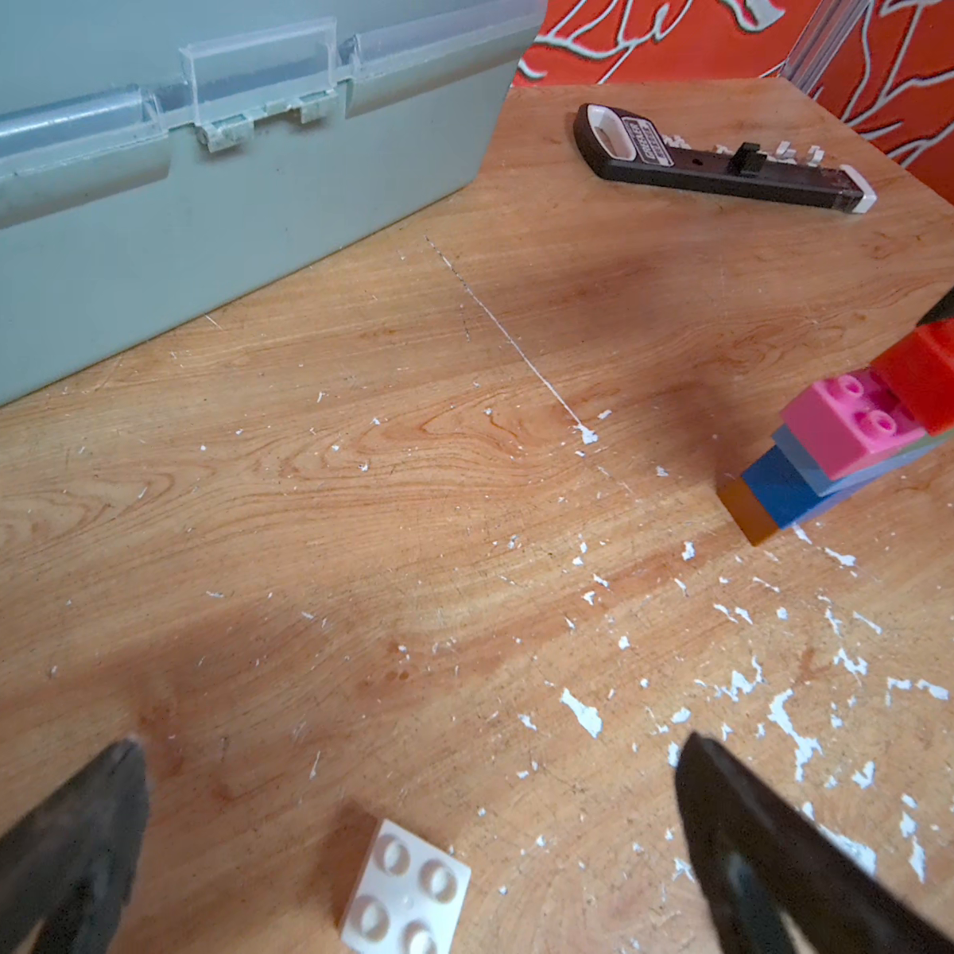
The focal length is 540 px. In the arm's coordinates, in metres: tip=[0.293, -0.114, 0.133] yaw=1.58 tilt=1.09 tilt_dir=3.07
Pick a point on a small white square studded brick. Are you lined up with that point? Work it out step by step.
Small white square studded brick: pixel (405, 887)
Where the gripper would land, going straight down: (357, 816)
Gap right in the image ≈ 0.015 m
Gap up in the image ≈ -0.019 m
Image right, in the arm's axes = (cos(yaw), sin(yaw)) = (cos(1.58), sin(1.58)) = (-0.009, 1.000)
Image up, in the arm's axes = (-sin(yaw), cos(yaw)) = (-1.000, -0.009)
Move = gap right · image right + gap up · image up = 0.015 · (-0.009, 1.000) + (-0.019) · (-1.000, -0.009) = (0.019, 0.015) m
New position = tip + move = (0.293, -0.114) + (0.019, 0.015) = (0.312, -0.099) m
Distance to move = √(0.019² + 0.015²) = 0.024 m
Lined up (within 0.02 m)? 0.024 ≥ 0.02, so no
